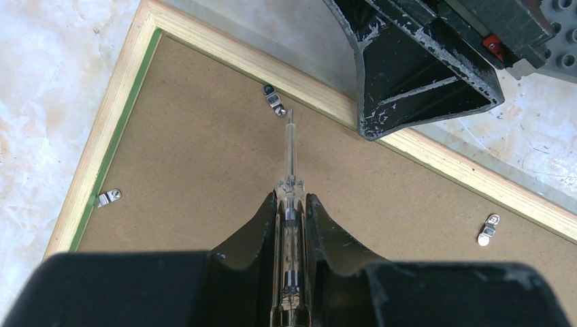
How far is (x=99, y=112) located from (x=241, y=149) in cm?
9.6

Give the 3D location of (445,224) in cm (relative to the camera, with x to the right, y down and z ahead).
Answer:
(10.8, 4.3, 20.7)

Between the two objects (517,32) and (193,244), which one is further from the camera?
(193,244)

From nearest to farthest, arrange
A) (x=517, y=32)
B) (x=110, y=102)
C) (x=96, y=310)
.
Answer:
(x=96, y=310)
(x=517, y=32)
(x=110, y=102)

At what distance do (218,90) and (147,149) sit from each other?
0.07m

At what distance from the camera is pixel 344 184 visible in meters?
0.20

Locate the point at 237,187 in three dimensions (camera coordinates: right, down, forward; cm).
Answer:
(-3.9, 1.6, 20.6)

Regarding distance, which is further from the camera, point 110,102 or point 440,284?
point 110,102

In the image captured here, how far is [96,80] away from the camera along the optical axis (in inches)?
8.16

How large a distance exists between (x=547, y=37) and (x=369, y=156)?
114mm

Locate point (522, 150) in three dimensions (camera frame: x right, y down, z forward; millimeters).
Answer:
(165, -9, 209)

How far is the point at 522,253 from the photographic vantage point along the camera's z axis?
21.0 cm

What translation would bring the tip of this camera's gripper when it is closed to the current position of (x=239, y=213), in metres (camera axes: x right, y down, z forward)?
(-0.038, 0.016, 0.060)

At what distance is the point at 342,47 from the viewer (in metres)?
0.20

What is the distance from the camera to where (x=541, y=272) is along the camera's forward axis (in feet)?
0.70

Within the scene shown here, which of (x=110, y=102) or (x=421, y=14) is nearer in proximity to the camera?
(x=421, y=14)

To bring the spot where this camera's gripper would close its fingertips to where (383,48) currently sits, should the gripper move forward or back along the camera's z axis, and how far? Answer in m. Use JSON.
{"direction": "back", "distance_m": 0.023}

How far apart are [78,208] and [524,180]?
0.32m

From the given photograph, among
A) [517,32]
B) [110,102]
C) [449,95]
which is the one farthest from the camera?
[110,102]

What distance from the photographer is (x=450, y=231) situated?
8.20 inches

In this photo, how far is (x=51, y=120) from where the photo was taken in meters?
0.21

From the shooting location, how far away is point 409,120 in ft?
0.53

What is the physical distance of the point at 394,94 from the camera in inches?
5.84

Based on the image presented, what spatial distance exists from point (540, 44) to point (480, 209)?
134mm

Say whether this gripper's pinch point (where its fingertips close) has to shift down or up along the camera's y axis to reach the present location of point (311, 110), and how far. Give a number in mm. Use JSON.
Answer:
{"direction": "up", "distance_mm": 55}

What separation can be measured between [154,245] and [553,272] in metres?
0.29

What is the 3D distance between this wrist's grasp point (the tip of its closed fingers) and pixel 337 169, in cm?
6.3
